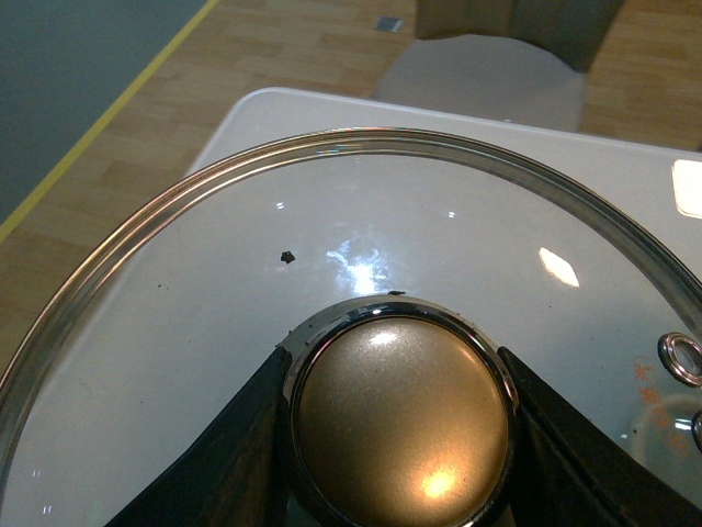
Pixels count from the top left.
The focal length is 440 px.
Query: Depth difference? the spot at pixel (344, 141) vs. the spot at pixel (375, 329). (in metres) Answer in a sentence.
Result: Measured from the camera, the spot at pixel (344, 141) sits behind the spot at pixel (375, 329) by 0.10 metres.
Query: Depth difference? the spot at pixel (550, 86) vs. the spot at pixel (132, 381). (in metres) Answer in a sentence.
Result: Measured from the camera, the spot at pixel (550, 86) sits behind the spot at pixel (132, 381) by 0.90 metres.
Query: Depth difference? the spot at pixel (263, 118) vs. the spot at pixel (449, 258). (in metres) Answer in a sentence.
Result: Measured from the camera, the spot at pixel (263, 118) sits behind the spot at pixel (449, 258) by 0.39 metres.
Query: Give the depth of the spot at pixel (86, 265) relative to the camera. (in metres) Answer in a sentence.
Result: The camera sees the spot at pixel (86, 265) at a depth of 0.15 metres.
